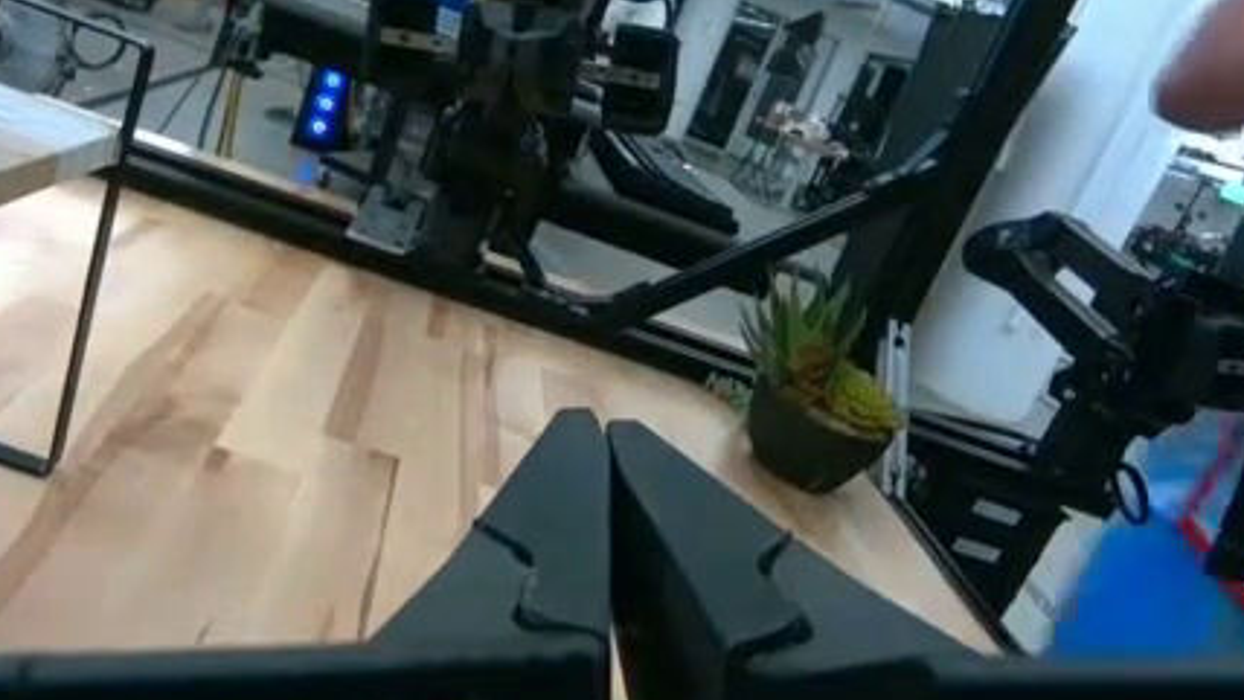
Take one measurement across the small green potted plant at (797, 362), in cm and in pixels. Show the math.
Real span: about 18.9 cm
Endpoints: (769, 292), (846, 481)
Span in the image = sqrt((846 - 769)^2 + (481 - 292)^2) = 204 px
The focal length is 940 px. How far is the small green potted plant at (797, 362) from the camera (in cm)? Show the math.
Distance = focal length * real span / span in the image = 940 * 18.9 / 204 = 87.1 cm
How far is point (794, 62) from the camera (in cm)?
493.2
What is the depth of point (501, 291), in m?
1.00
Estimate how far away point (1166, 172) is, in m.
3.93
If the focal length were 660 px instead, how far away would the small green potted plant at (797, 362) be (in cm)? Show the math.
Distance = focal length * real span / span in the image = 660 * 18.9 / 204 = 61.1 cm
